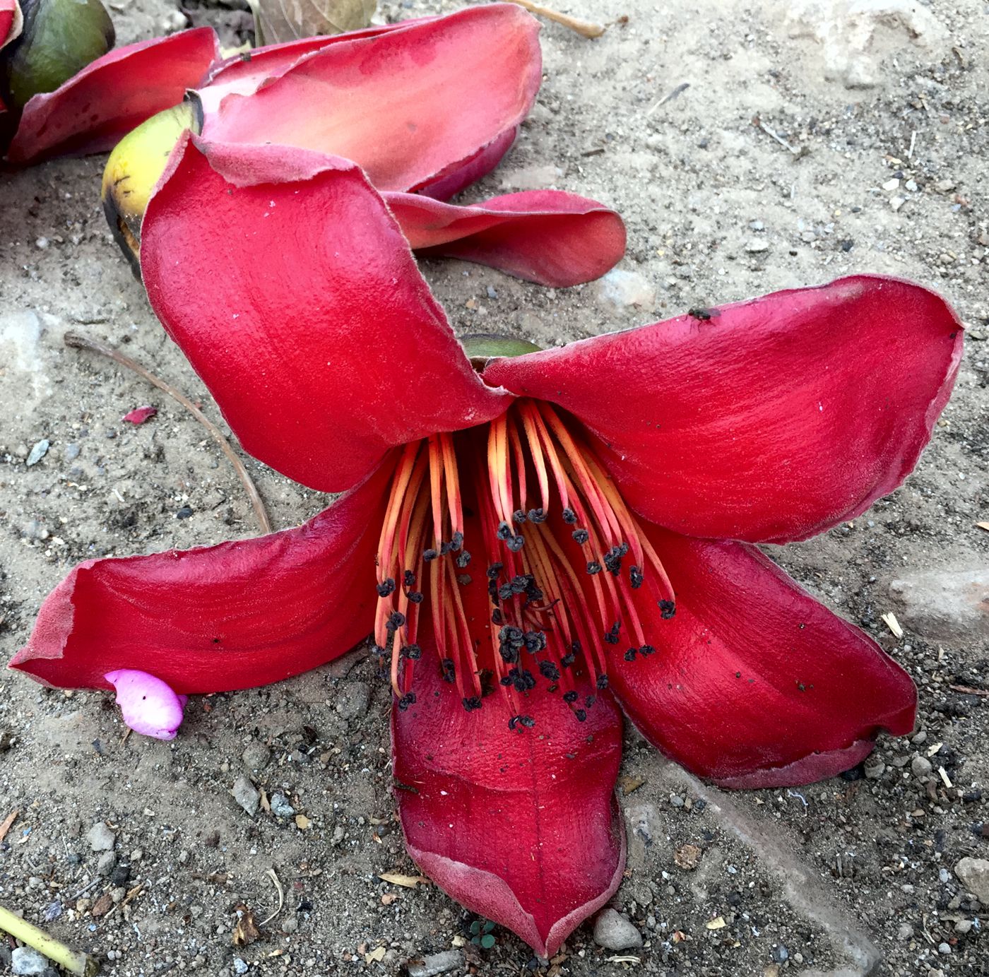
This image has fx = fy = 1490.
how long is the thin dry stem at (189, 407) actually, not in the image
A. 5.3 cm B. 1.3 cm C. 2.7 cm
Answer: A. 5.3 cm
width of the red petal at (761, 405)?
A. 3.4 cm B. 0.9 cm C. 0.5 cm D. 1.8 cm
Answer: A. 3.4 cm
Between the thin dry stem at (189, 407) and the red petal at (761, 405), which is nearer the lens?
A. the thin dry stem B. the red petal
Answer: B. the red petal
